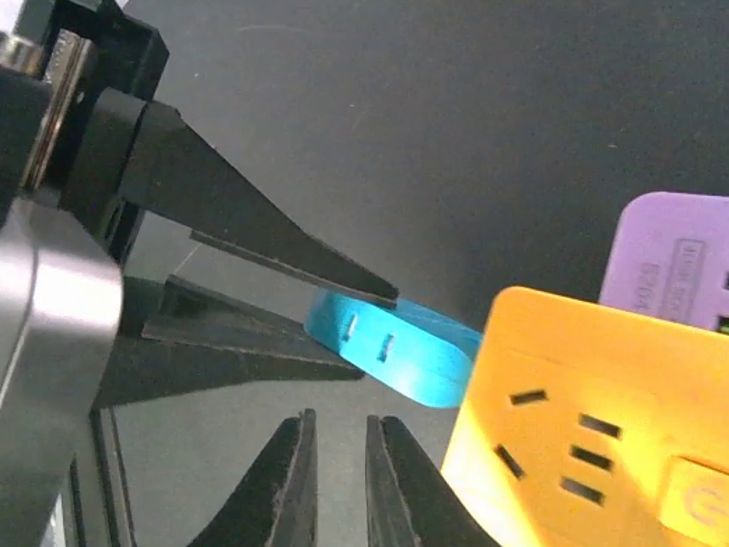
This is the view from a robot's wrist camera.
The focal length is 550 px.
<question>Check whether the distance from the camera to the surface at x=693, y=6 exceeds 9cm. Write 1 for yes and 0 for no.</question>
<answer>1</answer>
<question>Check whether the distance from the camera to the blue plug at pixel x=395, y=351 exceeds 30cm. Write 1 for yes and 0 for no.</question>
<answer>0</answer>
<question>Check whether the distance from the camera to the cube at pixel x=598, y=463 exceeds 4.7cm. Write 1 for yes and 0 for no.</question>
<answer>1</answer>
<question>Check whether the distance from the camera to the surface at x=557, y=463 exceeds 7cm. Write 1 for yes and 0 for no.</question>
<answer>1</answer>
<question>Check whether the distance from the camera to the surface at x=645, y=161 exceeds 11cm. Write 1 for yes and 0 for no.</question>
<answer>1</answer>
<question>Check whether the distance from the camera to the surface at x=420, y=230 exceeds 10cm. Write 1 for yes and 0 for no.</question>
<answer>1</answer>
